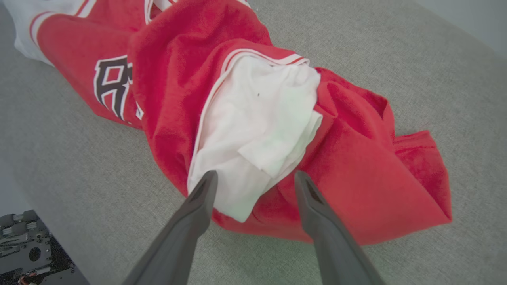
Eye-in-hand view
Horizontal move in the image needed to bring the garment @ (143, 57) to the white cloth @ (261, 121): right.
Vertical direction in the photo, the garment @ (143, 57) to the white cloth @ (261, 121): down.
